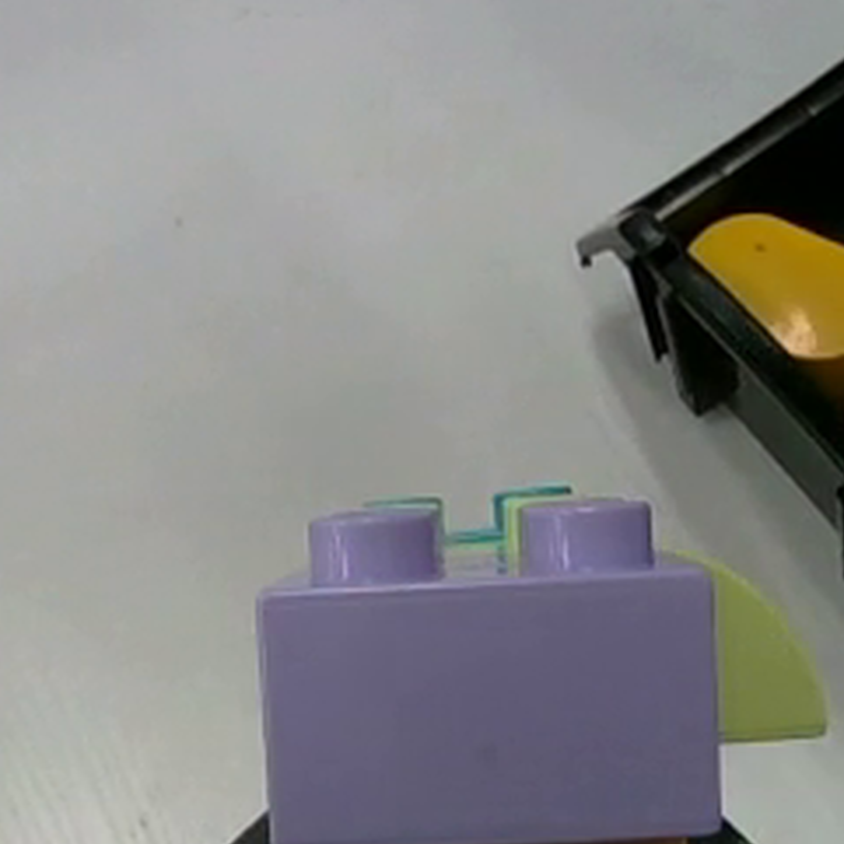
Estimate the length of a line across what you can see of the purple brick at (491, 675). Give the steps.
True span ≈ 3.2 cm
Edge pixels: (265, 687), (717, 664)
Apparent span = √((717 - 265)² + (687 - 664)²) = 453 px
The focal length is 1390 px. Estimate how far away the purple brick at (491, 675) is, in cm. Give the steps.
Distance from the camera = focal length · true span / apparent span = 1390 · 3.2 / 453 = 9.8 cm
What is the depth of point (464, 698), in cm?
9.6
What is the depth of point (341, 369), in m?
0.463
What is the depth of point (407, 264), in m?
0.473
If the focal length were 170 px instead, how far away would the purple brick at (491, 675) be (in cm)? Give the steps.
Distance from the camera = focal length · true span / apparent span = 170 · 3.2 / 453 = 1.2 cm
